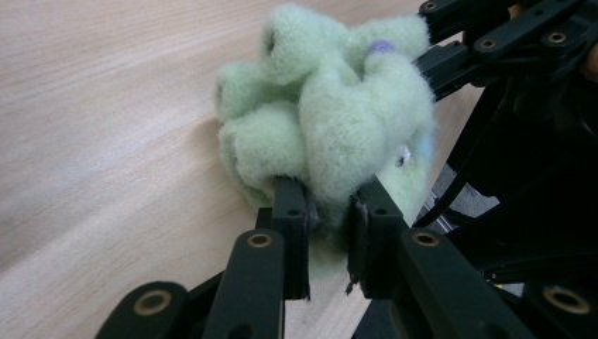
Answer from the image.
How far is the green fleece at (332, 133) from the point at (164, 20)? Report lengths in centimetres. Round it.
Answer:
11 cm
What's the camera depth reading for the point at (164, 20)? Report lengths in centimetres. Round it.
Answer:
14 cm
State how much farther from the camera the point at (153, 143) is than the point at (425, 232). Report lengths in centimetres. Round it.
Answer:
5 cm
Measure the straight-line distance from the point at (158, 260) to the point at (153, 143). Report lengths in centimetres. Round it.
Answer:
4 cm
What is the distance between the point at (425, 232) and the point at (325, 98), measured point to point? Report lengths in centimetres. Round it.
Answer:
4 cm
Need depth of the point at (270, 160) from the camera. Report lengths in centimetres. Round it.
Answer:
9 cm
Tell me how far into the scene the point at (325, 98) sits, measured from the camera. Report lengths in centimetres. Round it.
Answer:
8 cm
